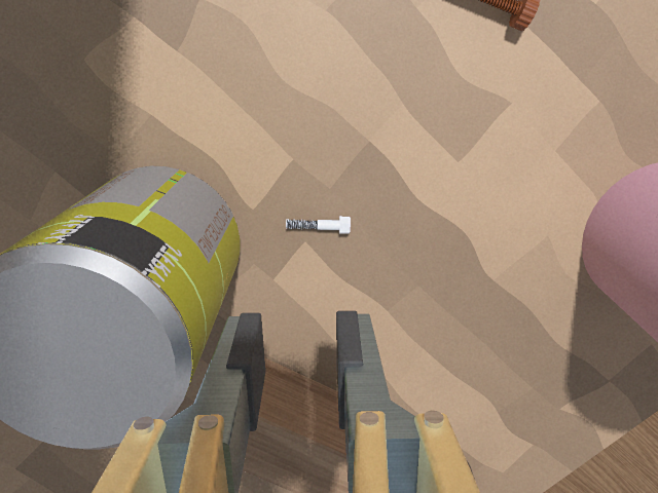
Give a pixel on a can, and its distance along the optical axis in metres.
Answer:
(113, 307), 0.160 metres

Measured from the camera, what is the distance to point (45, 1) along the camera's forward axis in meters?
0.23

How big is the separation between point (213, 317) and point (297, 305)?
8.2 centimetres

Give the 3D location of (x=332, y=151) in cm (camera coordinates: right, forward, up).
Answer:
(0.2, 25.4, 4.4)

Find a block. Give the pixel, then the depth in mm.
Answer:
(297,434), 253 mm

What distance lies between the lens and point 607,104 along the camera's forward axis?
24.7cm

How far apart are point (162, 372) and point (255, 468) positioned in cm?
11.5

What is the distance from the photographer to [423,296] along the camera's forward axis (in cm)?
28.1

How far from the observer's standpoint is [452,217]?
10.47 inches

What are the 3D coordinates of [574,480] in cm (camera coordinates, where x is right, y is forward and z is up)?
(52.7, 117.4, -50.3)

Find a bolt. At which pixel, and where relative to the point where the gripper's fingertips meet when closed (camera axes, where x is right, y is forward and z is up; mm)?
(322, 224), offset (6, 79, 43)

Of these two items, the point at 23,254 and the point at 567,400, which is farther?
the point at 567,400

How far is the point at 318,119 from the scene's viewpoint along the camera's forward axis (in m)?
0.25

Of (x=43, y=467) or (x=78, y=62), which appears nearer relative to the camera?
(x=78, y=62)

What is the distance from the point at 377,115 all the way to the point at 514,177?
7.2 centimetres

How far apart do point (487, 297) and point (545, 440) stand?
101mm

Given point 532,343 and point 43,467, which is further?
point 43,467

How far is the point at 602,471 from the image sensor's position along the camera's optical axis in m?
1.17

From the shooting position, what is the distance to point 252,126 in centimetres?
25.0

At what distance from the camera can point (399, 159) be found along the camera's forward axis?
25.6cm
